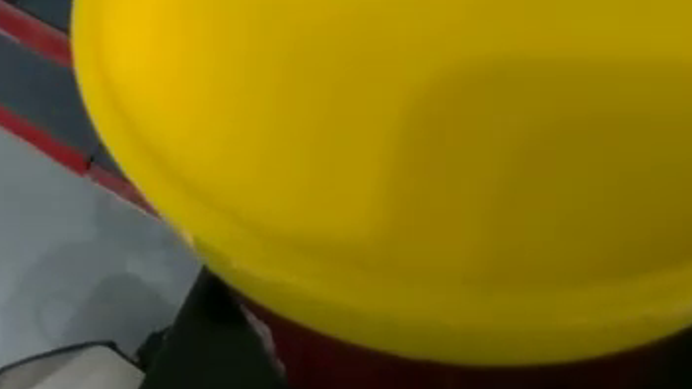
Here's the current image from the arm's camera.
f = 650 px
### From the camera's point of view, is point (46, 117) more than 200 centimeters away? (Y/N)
N

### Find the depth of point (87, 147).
114.8 centimeters

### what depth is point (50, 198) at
120.1 centimeters

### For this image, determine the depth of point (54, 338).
114.3 centimeters

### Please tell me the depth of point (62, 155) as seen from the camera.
116.5 centimeters

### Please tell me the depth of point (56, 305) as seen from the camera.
115.3 centimeters

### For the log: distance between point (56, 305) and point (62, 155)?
26.3 centimeters

